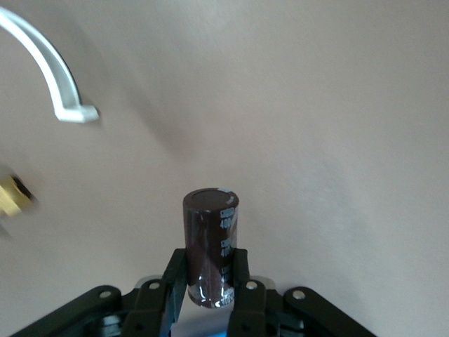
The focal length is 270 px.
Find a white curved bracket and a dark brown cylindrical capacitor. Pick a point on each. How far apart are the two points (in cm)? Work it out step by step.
White curved bracket: at (69, 109), depth ≈ 24.0 cm
Dark brown cylindrical capacitor: at (209, 207), depth ≈ 13.6 cm
Gap in the image plane ≈ 15.1 cm
Depth gap = 24.0 − 13.6 = 10.4 cm
Total distance = √(gap in the image plane² + depth gap²) = √(15.1² + 10.4²) = 18.3 cm
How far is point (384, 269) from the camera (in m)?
0.31
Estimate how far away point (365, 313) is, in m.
0.33
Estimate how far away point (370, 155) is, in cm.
26.3
